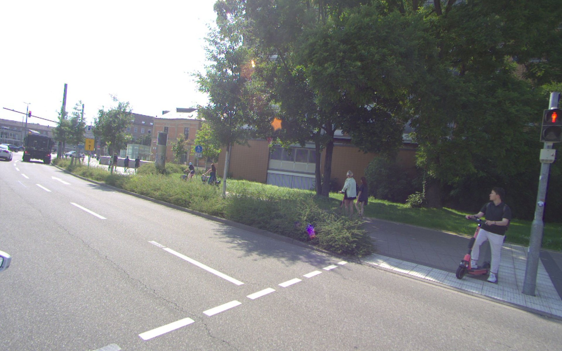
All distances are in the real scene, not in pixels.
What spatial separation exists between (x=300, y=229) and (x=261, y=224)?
156 centimetres

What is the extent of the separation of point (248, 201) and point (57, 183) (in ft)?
40.1

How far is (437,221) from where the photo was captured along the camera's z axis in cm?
1243

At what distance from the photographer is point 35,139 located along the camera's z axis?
108 ft

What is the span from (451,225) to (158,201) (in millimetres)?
11913

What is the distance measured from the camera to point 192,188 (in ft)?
38.8

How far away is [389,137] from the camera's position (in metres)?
12.0

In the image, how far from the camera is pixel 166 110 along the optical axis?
2680 inches

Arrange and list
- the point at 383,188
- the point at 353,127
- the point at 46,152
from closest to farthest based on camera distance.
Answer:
the point at 353,127, the point at 383,188, the point at 46,152

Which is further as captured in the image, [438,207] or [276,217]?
[438,207]

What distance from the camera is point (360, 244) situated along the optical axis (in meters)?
6.88

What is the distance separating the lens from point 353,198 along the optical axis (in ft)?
34.2

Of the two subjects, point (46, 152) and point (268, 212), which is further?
point (46, 152)

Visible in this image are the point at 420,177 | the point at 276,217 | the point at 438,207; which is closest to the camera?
the point at 276,217

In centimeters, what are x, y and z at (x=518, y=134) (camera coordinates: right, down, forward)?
(920, -185, 1124)

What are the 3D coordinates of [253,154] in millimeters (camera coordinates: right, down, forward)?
(-3117, -3017, 31658)

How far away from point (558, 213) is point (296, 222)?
19.9 meters

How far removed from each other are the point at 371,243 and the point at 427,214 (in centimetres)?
836

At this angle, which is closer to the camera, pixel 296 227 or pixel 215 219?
pixel 296 227

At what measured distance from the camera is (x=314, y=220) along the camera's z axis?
7.53m

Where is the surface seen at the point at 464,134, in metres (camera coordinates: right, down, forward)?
(7.20, -1.84, 11.39)

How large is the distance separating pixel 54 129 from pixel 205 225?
3535 cm

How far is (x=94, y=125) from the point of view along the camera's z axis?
716 inches
